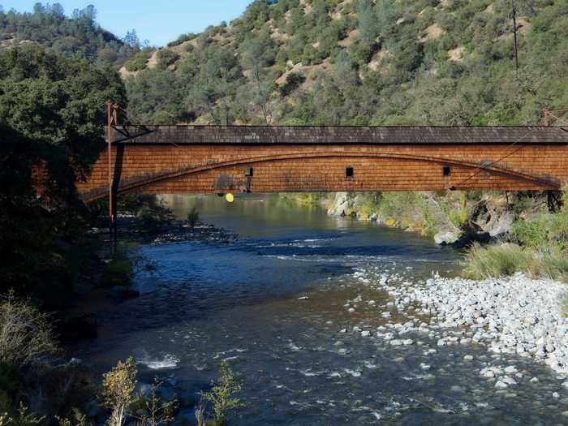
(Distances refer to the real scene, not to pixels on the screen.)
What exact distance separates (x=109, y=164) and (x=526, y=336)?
1454cm

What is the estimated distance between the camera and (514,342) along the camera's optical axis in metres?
12.0

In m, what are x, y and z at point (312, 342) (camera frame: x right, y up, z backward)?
(0.66, -2.98, -12.92)

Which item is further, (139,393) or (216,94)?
(216,94)

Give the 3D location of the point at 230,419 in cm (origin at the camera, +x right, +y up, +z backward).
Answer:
(-88, -335, -915)

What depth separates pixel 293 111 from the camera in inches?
2539

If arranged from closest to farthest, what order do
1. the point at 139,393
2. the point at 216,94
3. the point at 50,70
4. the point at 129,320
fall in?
the point at 139,393 → the point at 129,320 → the point at 50,70 → the point at 216,94

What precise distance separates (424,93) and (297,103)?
84.2ft

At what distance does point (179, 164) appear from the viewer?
20797 millimetres

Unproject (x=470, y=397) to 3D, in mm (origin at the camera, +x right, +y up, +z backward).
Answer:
(3240, -3204, -9797)

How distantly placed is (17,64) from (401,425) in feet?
99.9

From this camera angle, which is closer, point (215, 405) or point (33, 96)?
point (215, 405)

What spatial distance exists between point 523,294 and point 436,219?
1502 centimetres

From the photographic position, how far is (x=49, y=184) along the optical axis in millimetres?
13648

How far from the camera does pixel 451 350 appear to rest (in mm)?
12039

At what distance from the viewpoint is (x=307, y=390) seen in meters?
10.3

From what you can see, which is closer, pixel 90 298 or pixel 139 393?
pixel 139 393

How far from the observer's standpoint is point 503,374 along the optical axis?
1059 cm

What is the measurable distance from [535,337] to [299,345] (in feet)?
16.7

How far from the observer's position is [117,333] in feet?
44.9

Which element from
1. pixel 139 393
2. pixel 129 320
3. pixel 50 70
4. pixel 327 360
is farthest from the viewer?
pixel 50 70

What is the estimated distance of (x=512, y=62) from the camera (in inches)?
1929

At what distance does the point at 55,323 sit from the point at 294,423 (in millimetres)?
6859
